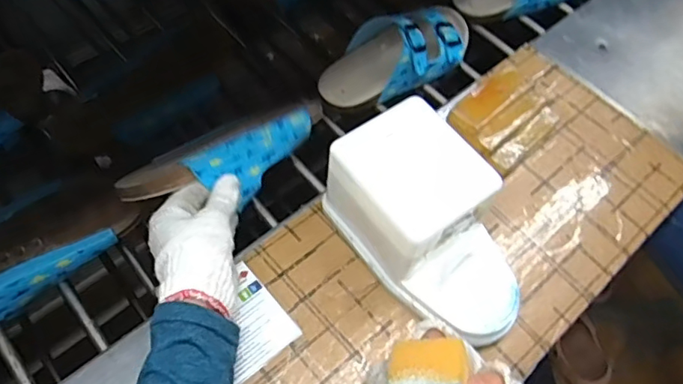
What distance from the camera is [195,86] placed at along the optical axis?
2.025 ft

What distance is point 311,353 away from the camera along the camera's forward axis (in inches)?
17.53

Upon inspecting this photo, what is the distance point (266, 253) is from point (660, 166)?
41.2 centimetres

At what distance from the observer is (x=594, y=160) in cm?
56.4

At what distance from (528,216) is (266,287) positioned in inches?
10.16

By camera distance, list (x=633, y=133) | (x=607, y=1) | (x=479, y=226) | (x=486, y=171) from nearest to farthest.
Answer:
(x=486, y=171) → (x=479, y=226) → (x=633, y=133) → (x=607, y=1)

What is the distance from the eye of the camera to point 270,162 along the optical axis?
53.6 cm

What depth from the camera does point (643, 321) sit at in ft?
4.190

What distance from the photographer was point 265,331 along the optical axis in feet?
1.480

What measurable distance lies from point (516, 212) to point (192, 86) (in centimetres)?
37.5

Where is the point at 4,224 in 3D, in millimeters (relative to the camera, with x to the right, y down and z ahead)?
(-316, 31, 511)

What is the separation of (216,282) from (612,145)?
427 millimetres

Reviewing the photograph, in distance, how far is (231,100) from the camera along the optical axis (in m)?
0.642

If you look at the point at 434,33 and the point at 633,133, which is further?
the point at 434,33

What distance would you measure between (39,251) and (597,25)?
678mm

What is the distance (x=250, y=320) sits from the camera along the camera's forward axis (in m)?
0.455

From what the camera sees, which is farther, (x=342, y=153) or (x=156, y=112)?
(x=156, y=112)

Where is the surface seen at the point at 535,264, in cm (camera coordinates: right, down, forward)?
(17.6, 6.6, 49.6)

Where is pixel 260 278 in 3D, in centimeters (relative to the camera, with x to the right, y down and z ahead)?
(-7.0, 7.5, 47.4)

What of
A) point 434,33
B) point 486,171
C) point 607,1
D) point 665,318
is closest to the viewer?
point 486,171

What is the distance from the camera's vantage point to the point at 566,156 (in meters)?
0.559

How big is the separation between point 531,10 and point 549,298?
1.408 feet
